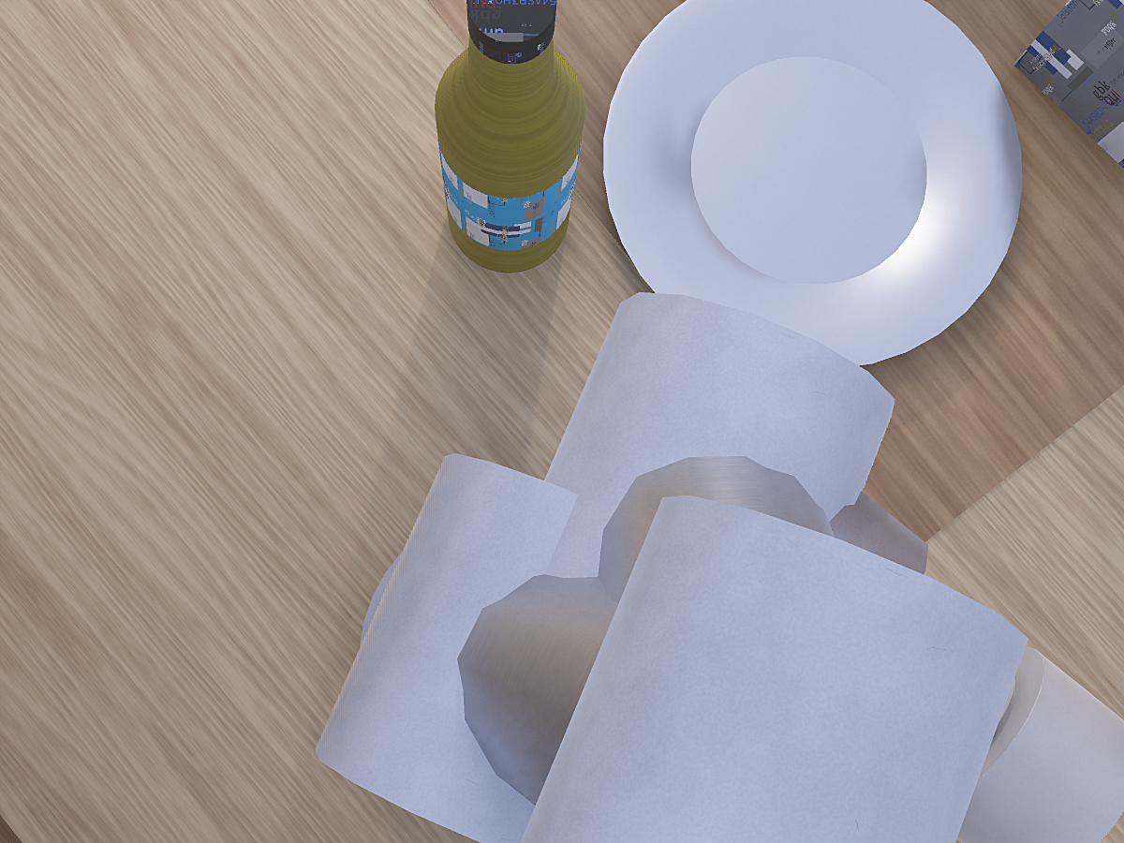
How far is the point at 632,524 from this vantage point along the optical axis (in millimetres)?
426

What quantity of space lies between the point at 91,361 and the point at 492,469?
291 millimetres

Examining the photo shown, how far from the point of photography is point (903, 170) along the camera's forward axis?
27.38 inches

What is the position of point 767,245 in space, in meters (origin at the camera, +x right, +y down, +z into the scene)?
(0.102, -0.087, 0.686)

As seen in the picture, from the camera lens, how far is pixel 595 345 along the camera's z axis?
67.9 cm

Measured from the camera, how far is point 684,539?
14.01 inches

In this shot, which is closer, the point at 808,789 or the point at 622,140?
the point at 808,789

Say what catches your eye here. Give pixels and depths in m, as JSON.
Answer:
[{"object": "plate", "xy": [816, 167], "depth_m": 0.694}]

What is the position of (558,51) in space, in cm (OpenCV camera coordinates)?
(-0.2, -18.7, 70.2)

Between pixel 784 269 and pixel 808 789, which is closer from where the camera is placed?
pixel 808 789

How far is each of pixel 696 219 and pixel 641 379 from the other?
0.249 m

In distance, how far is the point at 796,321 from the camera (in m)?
0.673

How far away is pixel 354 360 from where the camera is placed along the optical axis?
0.673 metres

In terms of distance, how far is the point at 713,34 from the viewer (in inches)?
27.37

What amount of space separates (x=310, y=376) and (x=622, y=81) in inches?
8.31

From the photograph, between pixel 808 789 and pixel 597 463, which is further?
pixel 597 463

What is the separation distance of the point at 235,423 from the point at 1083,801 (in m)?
0.408

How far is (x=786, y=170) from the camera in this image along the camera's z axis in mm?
693
